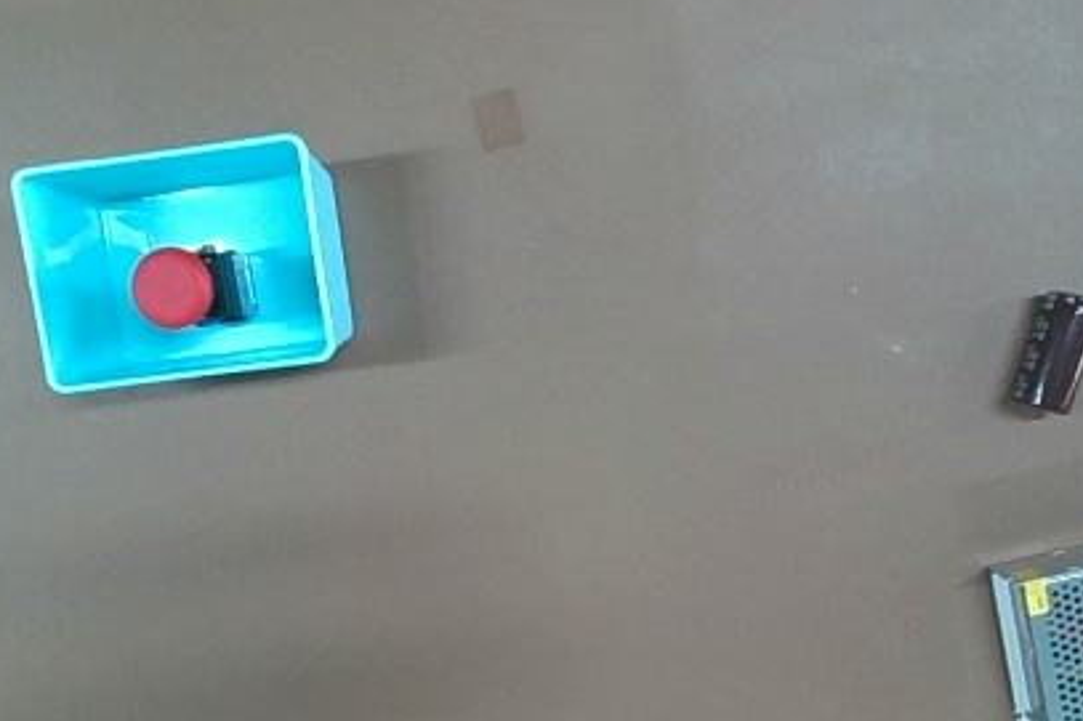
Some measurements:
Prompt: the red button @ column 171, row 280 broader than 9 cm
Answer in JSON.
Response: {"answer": false}

